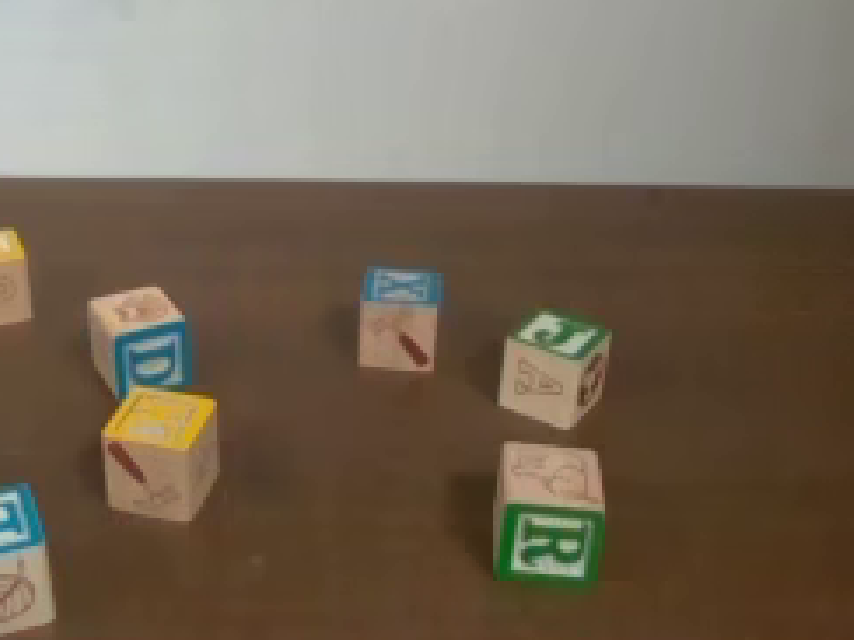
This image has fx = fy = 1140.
Query: On screen, must the green block @ x=551, y=536 move down or up to reach the cube @ x=162, y=435?
Result: up
Query: In this image, would the cube @ x=162, y=435 be right or left of the green block @ x=551, y=536?
Result: left
Query: Is the cube @ x=162, y=435 skinnier than 2.3 cm?
Result: no
